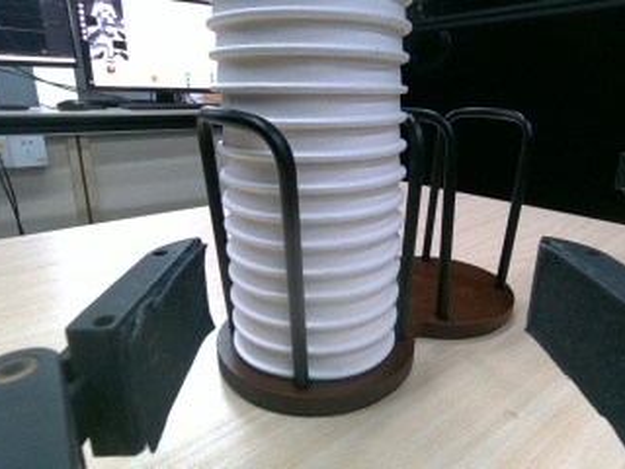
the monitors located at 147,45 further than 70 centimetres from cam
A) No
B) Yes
B
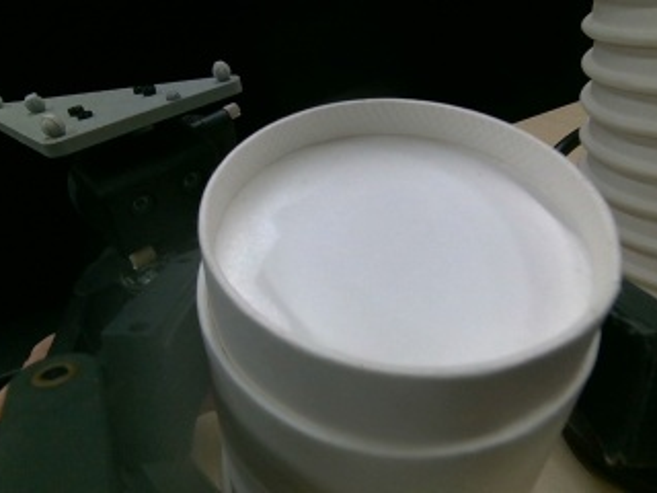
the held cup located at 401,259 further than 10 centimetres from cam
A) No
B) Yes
A
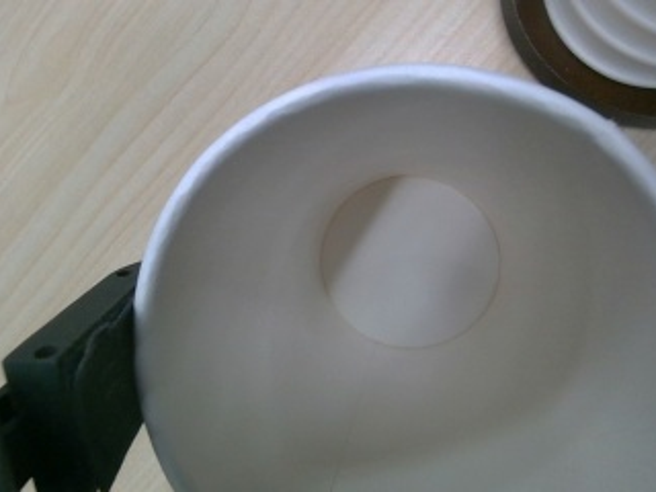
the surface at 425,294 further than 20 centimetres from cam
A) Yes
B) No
B
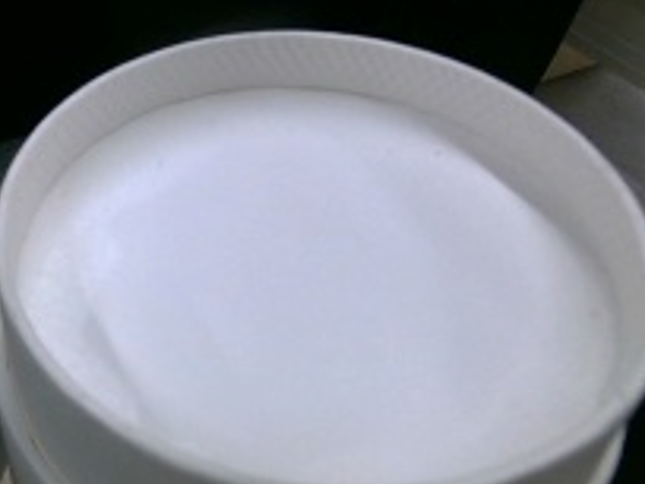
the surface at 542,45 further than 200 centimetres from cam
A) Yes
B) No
B
